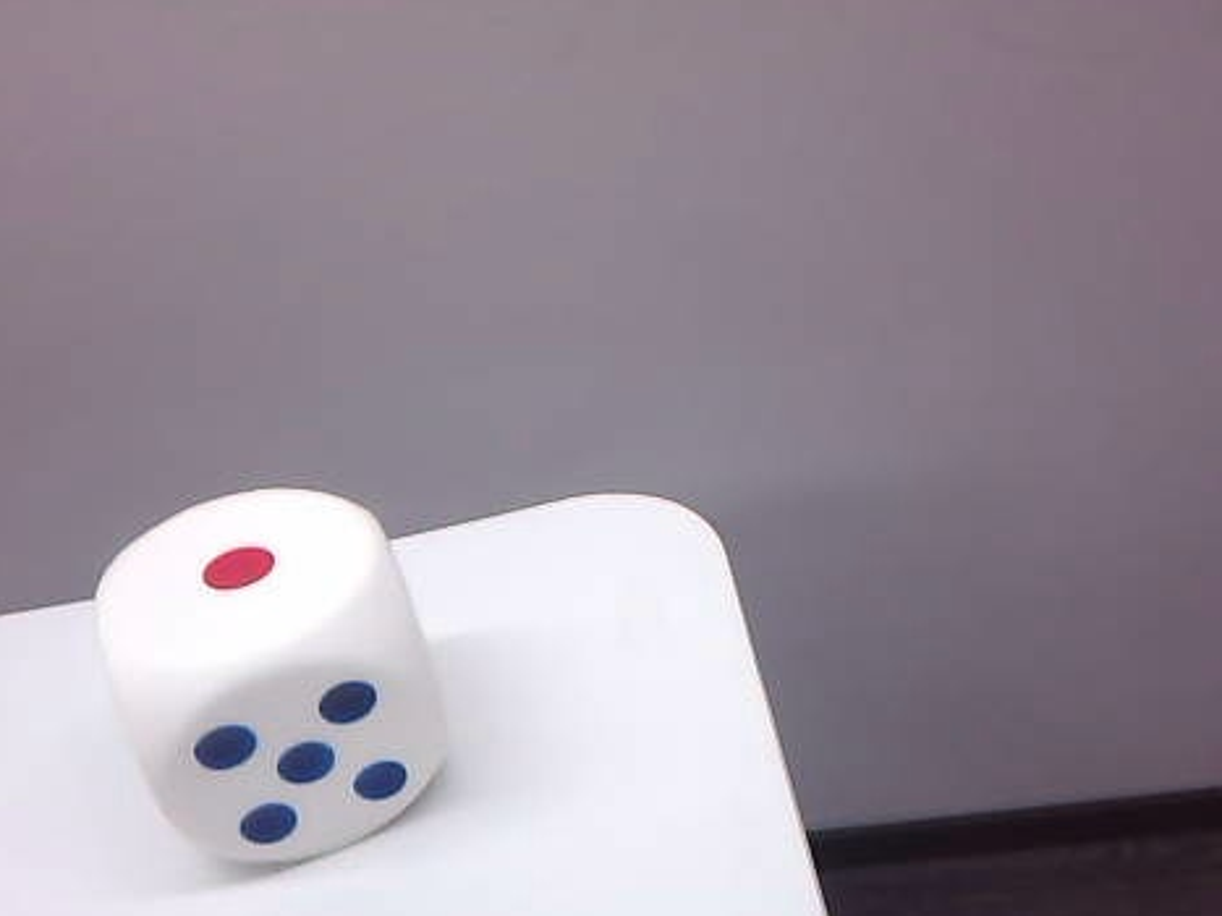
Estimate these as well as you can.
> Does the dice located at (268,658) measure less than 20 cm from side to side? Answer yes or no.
Yes
